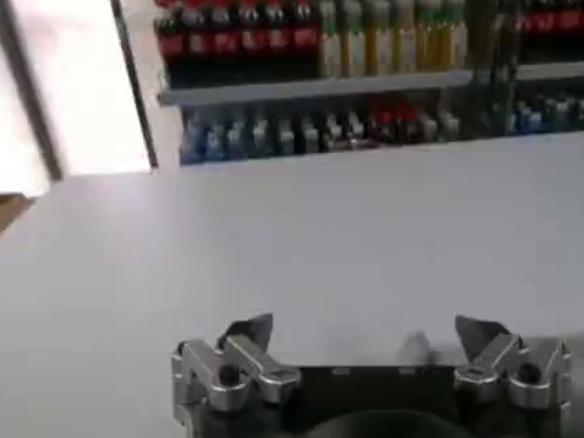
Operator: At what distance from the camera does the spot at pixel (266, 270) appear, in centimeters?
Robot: 35.4 cm
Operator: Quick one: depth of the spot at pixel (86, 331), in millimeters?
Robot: 312 mm
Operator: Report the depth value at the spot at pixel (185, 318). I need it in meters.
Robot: 0.313 m
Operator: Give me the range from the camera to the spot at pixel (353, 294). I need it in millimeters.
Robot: 316 mm
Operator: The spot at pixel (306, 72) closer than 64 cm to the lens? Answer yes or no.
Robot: No
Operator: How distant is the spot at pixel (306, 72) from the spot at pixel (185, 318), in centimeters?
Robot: 108.6 cm
